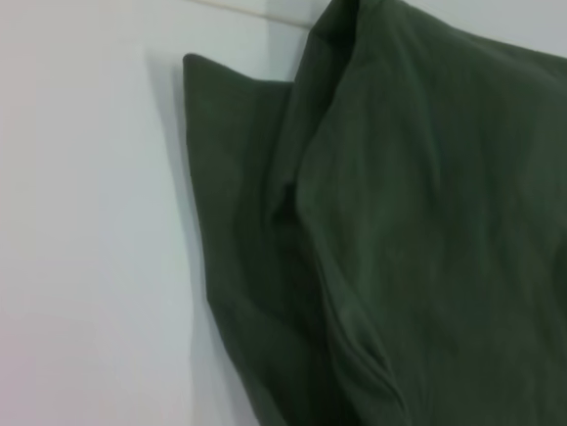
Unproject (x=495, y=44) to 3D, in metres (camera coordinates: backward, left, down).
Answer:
(-0.316, -0.111, -0.088)

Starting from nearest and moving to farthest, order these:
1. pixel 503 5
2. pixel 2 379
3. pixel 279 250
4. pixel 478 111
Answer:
pixel 2 379 → pixel 279 250 → pixel 478 111 → pixel 503 5

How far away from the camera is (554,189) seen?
11.02 inches

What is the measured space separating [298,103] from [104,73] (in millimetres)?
81

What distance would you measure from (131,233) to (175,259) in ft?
0.061

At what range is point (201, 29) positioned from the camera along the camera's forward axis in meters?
0.273

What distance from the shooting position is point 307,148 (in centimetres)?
24.5

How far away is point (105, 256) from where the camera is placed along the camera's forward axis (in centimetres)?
21.2

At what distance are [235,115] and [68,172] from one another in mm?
71

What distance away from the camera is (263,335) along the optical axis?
21.7 centimetres

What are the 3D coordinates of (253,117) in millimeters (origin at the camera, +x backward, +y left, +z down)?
(-255, 13, -41)

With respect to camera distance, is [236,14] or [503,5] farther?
[503,5]

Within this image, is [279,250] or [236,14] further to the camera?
[236,14]

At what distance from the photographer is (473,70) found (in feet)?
0.921

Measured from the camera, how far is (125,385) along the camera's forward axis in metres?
0.196

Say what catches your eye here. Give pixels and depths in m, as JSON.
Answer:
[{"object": "shirt", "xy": [443, 225], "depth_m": 0.254}]

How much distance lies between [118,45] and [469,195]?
0.536 feet

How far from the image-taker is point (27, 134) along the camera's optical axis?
22.1 centimetres
